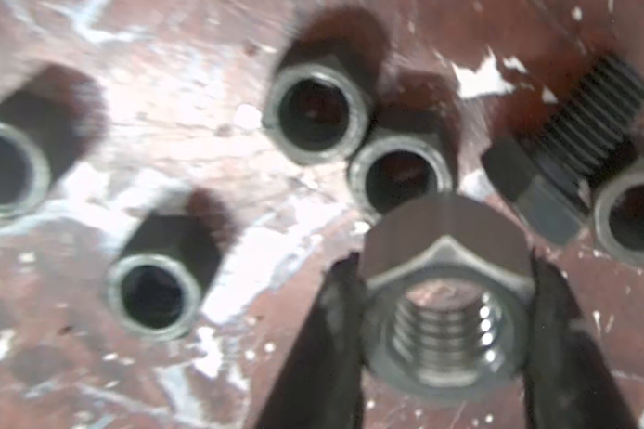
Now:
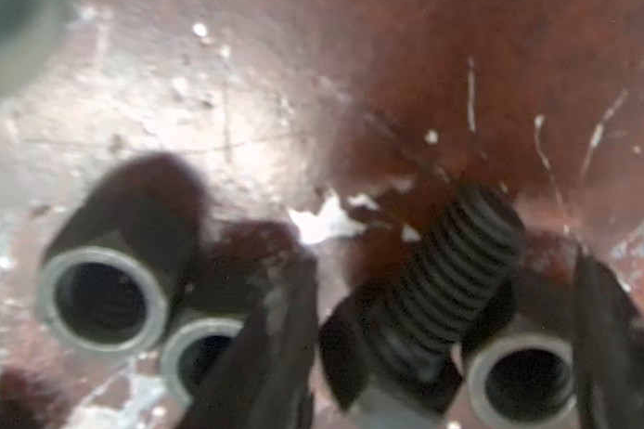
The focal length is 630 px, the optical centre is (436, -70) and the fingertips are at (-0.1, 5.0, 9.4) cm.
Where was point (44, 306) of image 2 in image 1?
[268, 115]
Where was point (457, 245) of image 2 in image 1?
[603, 86]
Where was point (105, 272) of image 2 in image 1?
[318, 91]
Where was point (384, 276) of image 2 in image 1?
[525, 128]
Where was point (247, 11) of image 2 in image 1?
out of view
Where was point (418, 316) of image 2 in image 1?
[570, 142]
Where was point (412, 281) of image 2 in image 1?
[564, 116]
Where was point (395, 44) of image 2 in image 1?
out of view
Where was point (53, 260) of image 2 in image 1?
[283, 74]
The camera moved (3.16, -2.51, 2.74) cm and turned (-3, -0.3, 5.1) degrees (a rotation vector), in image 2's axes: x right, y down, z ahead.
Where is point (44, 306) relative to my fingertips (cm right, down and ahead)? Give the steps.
Same point in image 1: (268, 115)
Lens distortion: small
Corrected for the turn = (268, 115) rotated by (3, 0.3, -5.1) degrees = (289, 93)
Parallax in x = 289 - 44 = 245 px
Pixels from centre = 289 - 436 = -147 px
Depth = (focal length * move right - pixels from centre * move ahead) / parallax = (630 * 3.16 - (-147) * 2.74) / 245 = (1990.8 - (-402.78)) / 245 = 2393.58 / 245 = 9.8 cm
Right of the camera ≈ -6.1 cm
Down from the camera ≈ 5.5 cm
Offset = (right, down, depth) - fingertips = (-6.1, 5.5, 9.8) - (-0.1, 5.0, 9.4) = (-6.0, 0.5, 0.4) cm
Would closing now pinch that exact spot? no
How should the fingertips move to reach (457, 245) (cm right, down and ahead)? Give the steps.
Same point in image 1: (603, 86)
Lens distortion: small
Corrected for the turn = (603, 86) rotated by (3, 0.3, -5.1) degrees = (616, 36)
Parallax in y = 36 - 245 = -209 px
Pixels from centre = 36 - (-70) = 106 px
Depth = (focal length * move down - pixels from centre * move ahead) / parallax = (630 * (-2.51) - 106 * 2.74) / (-209) = (-1581.3 - 290.44) / (-209) = -1871.74 / (-209) = 9.0 cm
Right of the camera ≈ 0.3 cm
Down from the camera ≈ 4.2 cm
Offset = (right, down, depth) - fingertips = (0.3, 4.2, 9.0) - (-0.1, 5.0, 9.4) = (0.4, -0.8, -0.4) cm
Would closing now pinch that exact spot? yes
